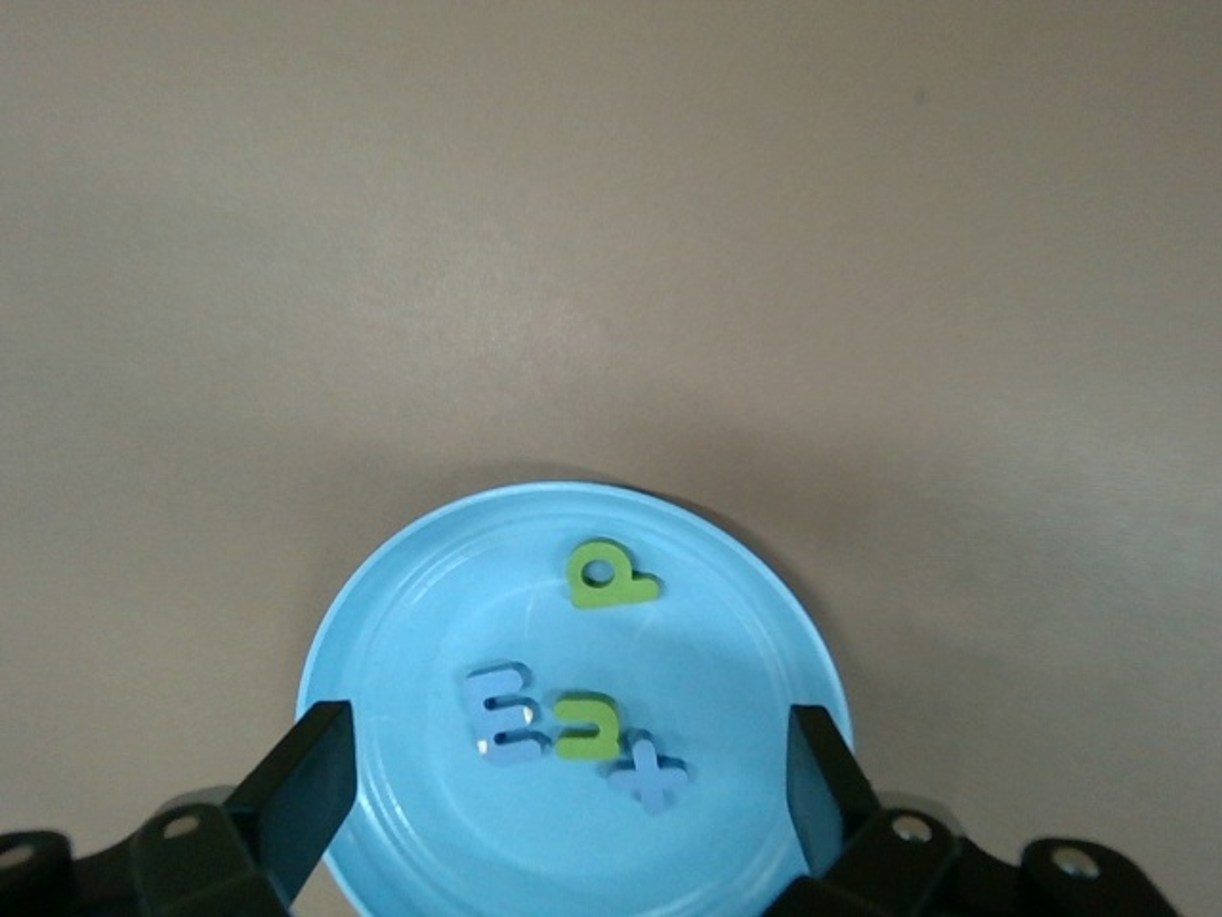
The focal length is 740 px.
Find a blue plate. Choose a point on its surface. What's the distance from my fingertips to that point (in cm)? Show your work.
Where the fingertips would meet: pixel (570, 746), depth ≈ 16.4 cm
Blue plate: pixel (482, 816), depth ≈ 28.7 cm
Ahead = object depth − fingertip depth = 28.7 − 16.4 = 12.3 cm
Right of the fingertips ≈ -4.2 cm
Down from the fingertips ≈ 7.4 cm
Straight-line distance = √(ahead² + right² + down²) = √(12.3² + (-4.2)² + 7.4²) = 15.0 cm
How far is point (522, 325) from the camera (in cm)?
27.4
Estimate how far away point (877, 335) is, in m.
0.263
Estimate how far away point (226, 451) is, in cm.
28.9
